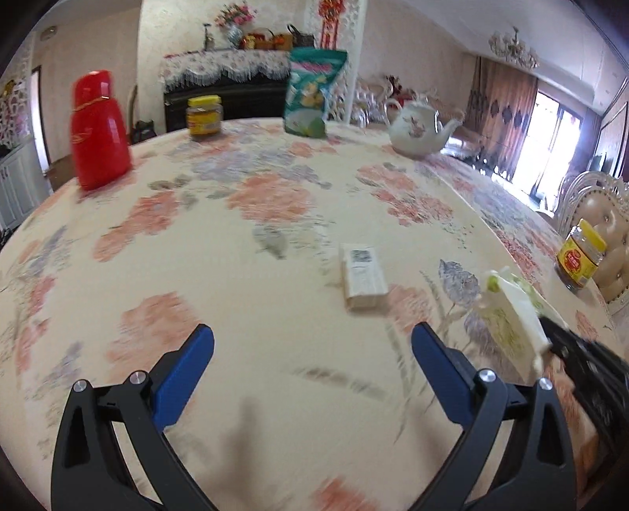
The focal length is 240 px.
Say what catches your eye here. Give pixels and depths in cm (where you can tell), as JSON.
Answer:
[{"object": "white teapot", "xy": [418, 125], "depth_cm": 46.9}, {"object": "padded chair", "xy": [606, 219]}, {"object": "small cream box", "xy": [362, 277], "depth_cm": 19.3}, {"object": "red thermos", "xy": [98, 130]}, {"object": "teal snack bag", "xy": [310, 92], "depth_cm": 46.8}, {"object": "yellow-lidded jar", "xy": [205, 117], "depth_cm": 45.3}]

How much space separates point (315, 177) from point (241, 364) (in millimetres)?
297

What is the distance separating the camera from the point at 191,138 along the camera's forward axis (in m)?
0.50

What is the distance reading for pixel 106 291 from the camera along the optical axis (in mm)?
163

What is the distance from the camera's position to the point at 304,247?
23.8 cm

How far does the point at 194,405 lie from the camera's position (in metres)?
0.12

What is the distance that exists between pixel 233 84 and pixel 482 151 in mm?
4565

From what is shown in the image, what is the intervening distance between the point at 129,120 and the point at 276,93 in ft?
4.88

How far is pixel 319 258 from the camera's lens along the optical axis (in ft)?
0.74

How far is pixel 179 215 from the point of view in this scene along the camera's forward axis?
0.849 ft

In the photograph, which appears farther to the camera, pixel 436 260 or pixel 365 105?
pixel 365 105

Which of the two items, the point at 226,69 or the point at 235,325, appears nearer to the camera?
the point at 235,325

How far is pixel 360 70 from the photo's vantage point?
2.49 m

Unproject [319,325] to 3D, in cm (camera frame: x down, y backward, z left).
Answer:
(4.9, -17.4, -0.4)

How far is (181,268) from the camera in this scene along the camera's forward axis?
0.20m

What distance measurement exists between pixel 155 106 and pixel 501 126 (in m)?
5.48

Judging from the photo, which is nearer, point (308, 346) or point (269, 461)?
point (269, 461)

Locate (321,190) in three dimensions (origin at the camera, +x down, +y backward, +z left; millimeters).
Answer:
(-97, -333, -11)
